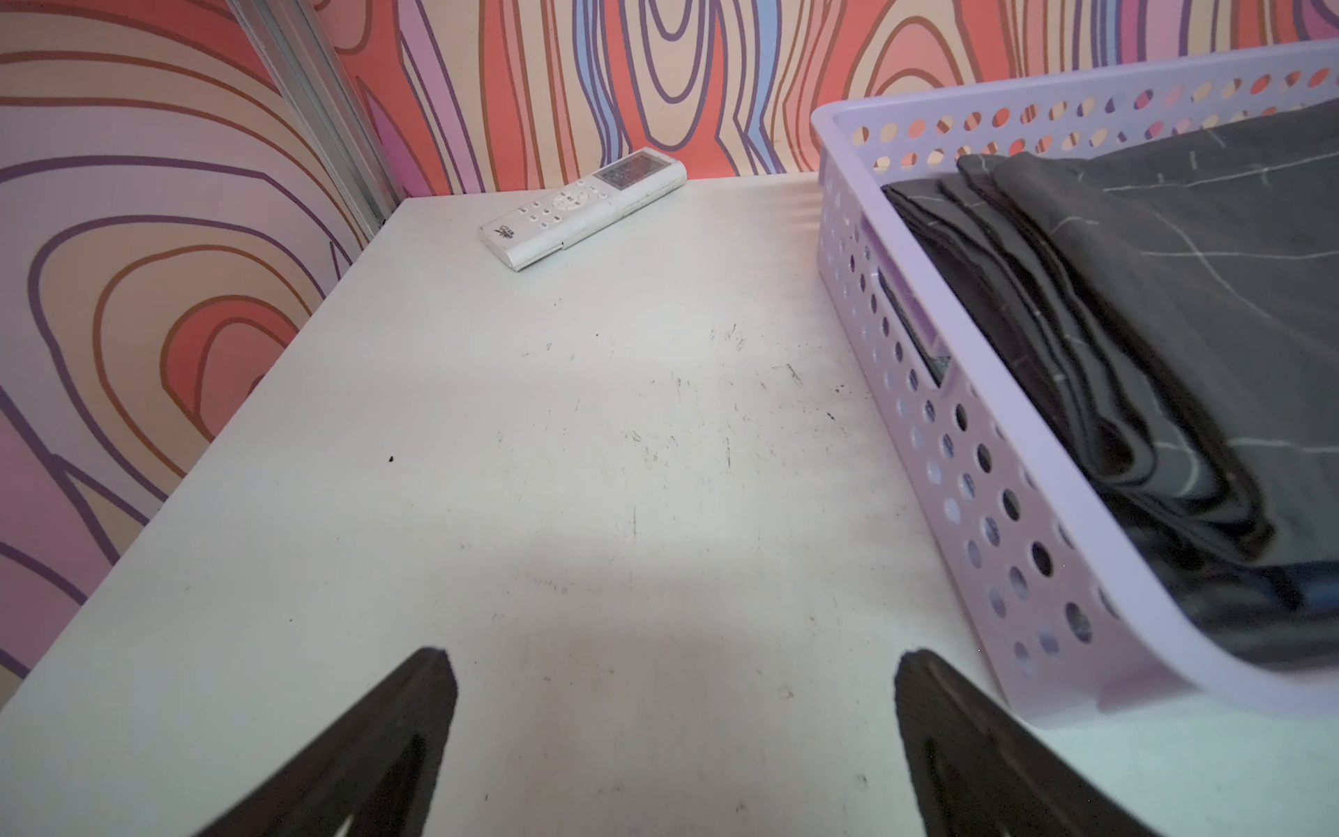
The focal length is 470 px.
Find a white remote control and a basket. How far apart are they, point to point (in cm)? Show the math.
White remote control: pixel (537, 231), depth: about 32.5 cm
Basket: pixel (1090, 643), depth: about 10.7 cm
Offset in the image plane: about 25.2 cm
Depth offset = 32.5 - 10.7 = 21.8 cm
Straight-line distance = sqrt(offset in the image plane^2 + depth offset^2) = sqrt(25.2^2 + 21.8^2) = 33.3 cm
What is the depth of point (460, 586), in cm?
18.8
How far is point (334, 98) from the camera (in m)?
0.37
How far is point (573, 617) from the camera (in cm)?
17.6
